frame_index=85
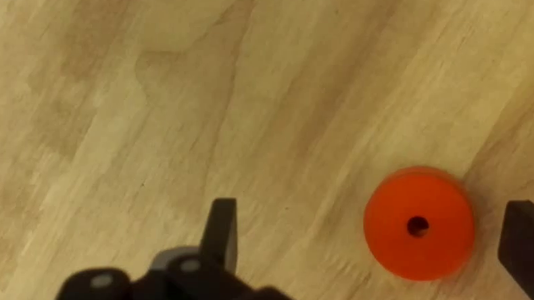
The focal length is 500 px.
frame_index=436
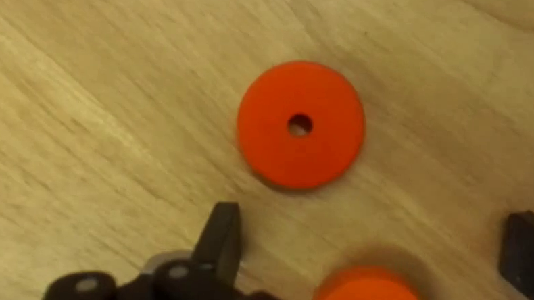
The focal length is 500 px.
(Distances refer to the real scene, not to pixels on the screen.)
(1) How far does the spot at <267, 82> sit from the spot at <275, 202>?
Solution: That's roughly 3.8 centimeters.
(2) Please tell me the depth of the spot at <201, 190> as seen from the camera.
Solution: 15.5 centimeters or so.
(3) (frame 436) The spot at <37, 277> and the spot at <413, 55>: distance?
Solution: About 13.8 centimeters apart.
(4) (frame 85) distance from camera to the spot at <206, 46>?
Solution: Its depth is about 21.8 centimeters.
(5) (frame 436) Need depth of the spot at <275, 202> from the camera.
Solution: Estimated at 15.4 centimeters.
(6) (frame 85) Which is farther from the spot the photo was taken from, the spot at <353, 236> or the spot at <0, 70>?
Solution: The spot at <0, 70> is further.
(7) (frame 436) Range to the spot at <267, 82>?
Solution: Approximately 14.0 centimeters.
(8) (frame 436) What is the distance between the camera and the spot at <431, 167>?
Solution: Approximately 14.9 centimeters.
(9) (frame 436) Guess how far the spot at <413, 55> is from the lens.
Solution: About 14.5 centimeters from the camera.
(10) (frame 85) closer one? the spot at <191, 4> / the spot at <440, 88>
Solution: The spot at <440, 88> is closer.
